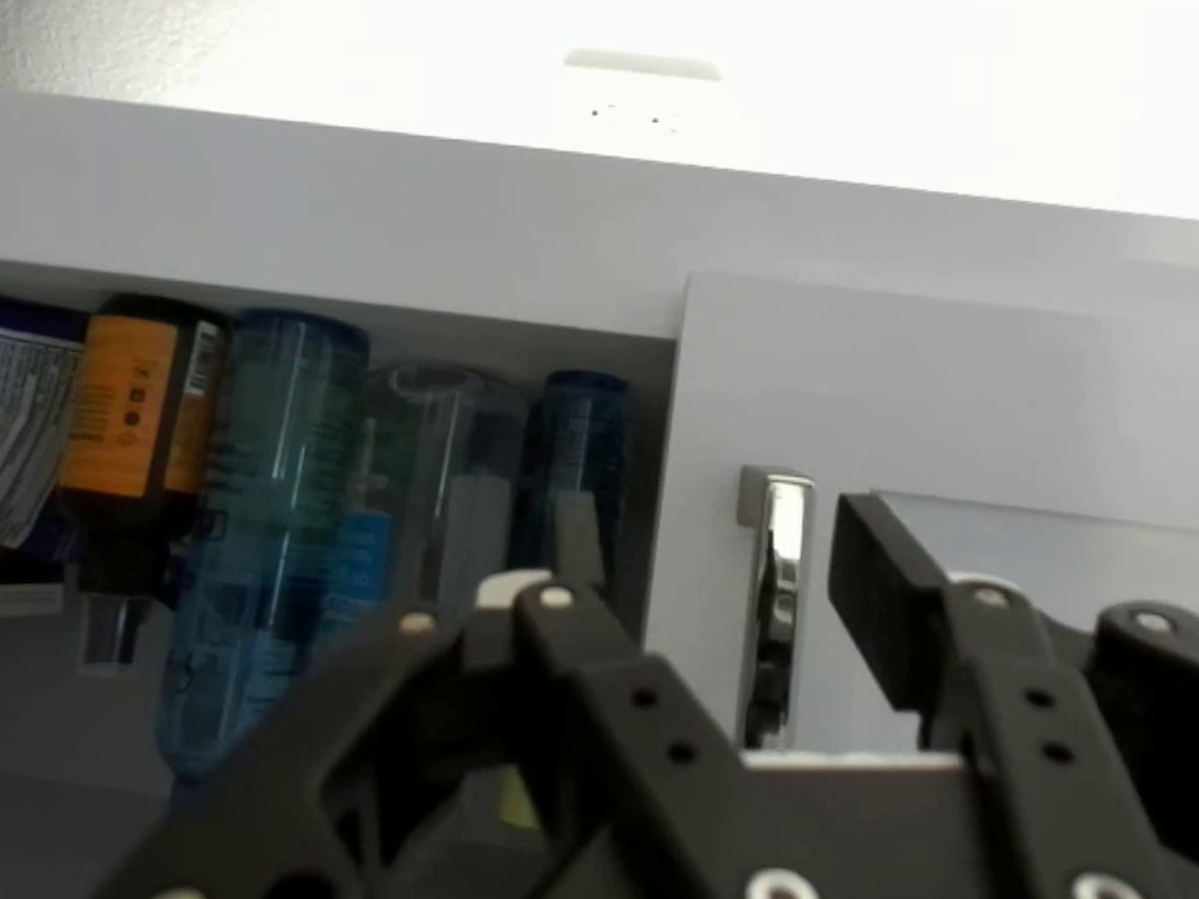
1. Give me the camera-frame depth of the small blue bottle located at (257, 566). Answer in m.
Around 0.297 m.
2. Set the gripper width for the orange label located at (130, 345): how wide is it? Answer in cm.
Around 2.9 cm.
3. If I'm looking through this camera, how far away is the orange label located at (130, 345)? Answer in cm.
Around 29.6 cm.
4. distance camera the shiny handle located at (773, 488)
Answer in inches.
Around 8.7 in.
